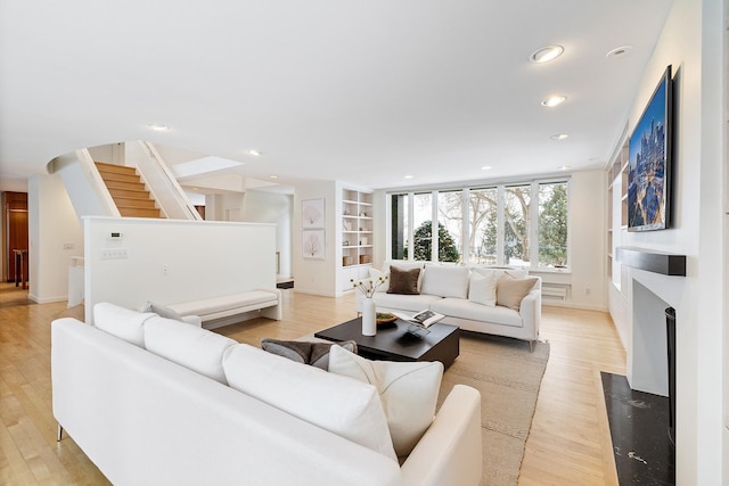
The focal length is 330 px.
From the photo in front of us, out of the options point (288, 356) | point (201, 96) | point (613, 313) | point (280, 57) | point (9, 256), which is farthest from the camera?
point (9, 256)

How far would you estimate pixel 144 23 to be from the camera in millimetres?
1675

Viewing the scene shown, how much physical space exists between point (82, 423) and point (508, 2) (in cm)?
302

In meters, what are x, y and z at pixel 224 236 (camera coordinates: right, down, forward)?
(-1.94, -0.10, 4.56)

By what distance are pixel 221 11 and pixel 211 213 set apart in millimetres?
8385

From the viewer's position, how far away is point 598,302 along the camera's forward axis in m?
5.42

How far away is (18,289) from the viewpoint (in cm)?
703

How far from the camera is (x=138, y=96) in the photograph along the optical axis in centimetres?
252

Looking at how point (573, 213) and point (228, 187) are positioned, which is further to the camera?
point (228, 187)

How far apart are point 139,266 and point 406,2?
12.2 ft

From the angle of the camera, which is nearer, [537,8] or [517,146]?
[537,8]

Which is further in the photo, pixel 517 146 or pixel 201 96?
pixel 517 146

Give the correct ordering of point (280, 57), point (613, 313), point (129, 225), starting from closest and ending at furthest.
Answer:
point (280, 57) → point (129, 225) → point (613, 313)

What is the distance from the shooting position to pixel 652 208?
1.86 metres

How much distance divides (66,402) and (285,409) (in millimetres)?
1719

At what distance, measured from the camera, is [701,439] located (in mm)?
1247

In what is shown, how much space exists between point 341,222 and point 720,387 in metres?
6.04

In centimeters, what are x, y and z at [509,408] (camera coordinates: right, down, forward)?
(107, 122, 242)

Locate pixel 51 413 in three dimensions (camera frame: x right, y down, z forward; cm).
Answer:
(-222, 122, 233)

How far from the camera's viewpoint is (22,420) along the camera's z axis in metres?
2.23

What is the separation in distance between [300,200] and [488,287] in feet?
15.3

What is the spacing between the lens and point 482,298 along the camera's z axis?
157 inches

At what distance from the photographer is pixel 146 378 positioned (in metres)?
1.34
